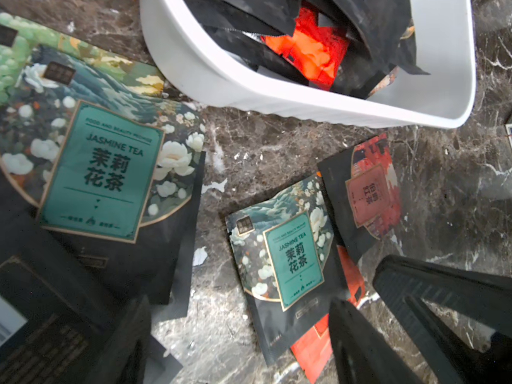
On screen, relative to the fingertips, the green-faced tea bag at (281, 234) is higher.
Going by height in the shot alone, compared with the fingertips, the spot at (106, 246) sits higher.
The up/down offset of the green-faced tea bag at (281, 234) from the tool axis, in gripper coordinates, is 3 cm down.
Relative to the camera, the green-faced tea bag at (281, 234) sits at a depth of 17 cm.
